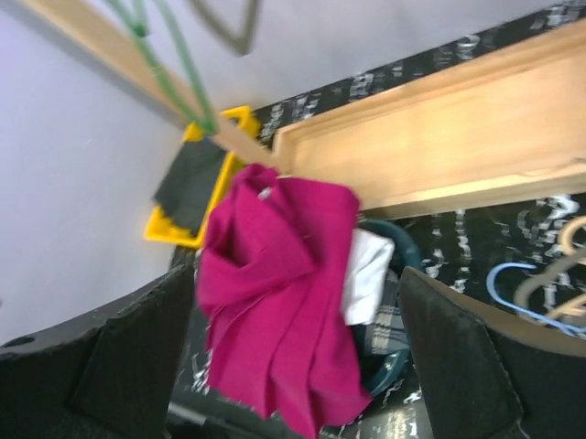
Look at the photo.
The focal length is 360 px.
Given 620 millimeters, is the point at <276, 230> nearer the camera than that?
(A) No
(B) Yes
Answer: B
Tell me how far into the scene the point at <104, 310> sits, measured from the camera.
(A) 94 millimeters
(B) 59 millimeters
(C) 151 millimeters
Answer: A
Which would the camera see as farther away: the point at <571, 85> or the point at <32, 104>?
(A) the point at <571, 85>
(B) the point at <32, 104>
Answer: B
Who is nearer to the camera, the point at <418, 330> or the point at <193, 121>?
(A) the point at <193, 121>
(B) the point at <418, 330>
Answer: B
